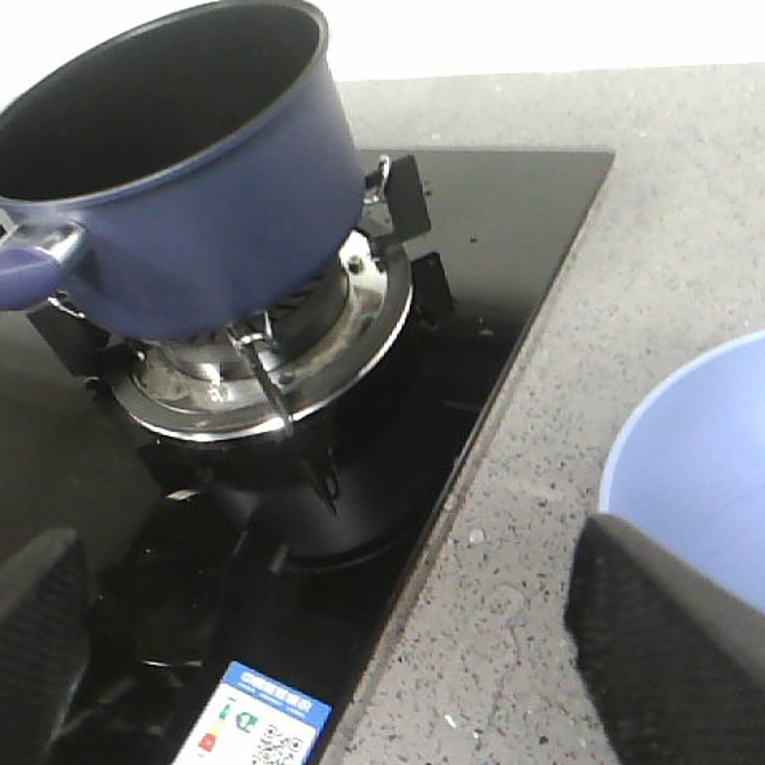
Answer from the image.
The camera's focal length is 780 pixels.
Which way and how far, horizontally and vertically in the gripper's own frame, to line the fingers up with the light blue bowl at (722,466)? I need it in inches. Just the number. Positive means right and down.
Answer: (5.2, 2.1)
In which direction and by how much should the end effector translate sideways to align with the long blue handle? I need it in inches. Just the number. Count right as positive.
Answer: -4.6
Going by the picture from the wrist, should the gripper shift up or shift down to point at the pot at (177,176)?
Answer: up
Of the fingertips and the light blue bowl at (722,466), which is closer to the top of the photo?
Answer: the light blue bowl at (722,466)
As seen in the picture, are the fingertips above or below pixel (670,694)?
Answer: above
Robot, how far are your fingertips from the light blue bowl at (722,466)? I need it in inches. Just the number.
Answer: 7.8
